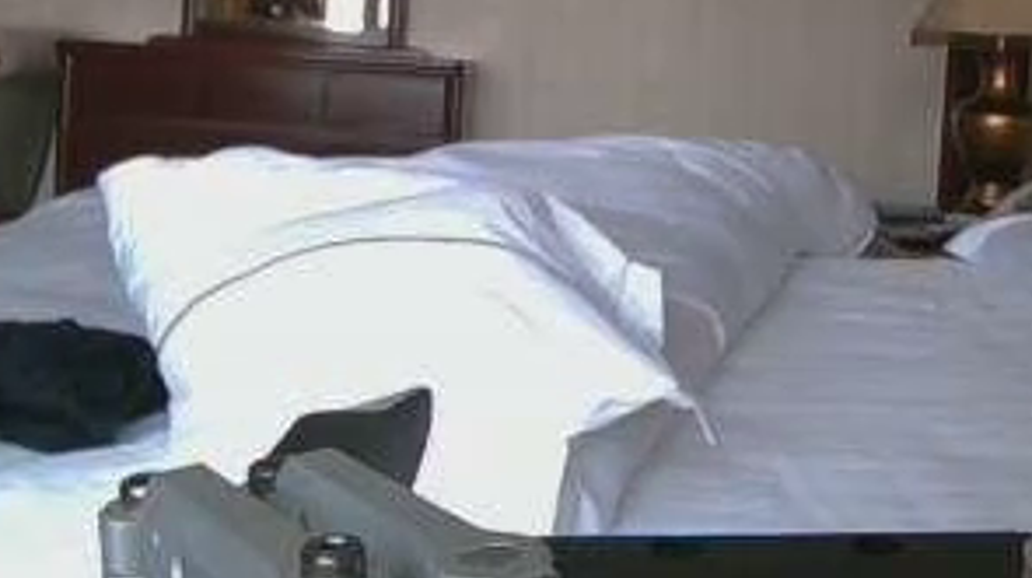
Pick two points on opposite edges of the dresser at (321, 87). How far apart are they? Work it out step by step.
Physical size ≈ 115.7 cm
Opposite edges: (60, 117), (470, 71)
Apparent size = sqrt((470 - 60)^2 + (117 - 71)^2) = 413 px
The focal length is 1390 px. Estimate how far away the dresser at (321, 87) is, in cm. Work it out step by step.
Depth = focal length * physical size / apparent size = 1390 * 115.7 / 413 = 389.4 cm
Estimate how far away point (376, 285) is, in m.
1.017
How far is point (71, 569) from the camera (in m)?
0.862
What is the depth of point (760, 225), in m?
1.933
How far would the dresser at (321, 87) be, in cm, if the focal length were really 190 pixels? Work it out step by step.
Depth = focal length * physical size / apparent size = 190 * 115.7 / 413 = 53.2 cm
